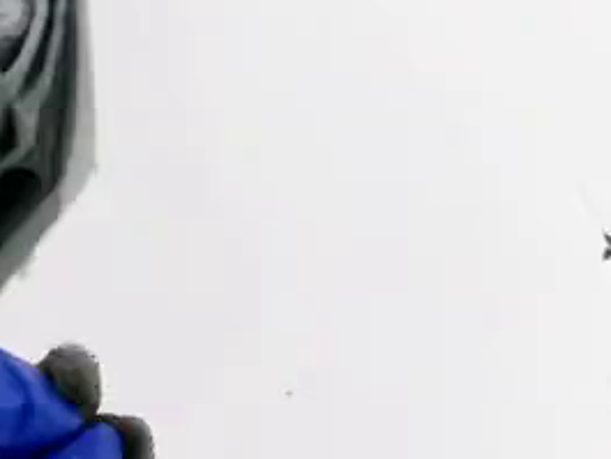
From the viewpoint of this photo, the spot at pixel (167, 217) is 9.4 in away.
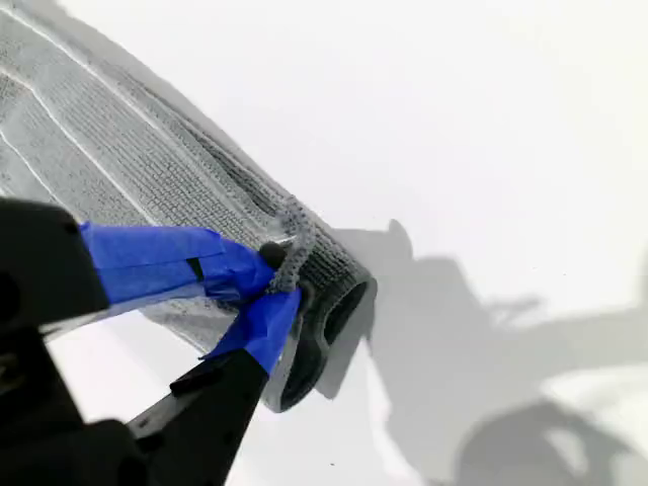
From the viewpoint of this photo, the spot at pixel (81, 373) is 13.1 in away.
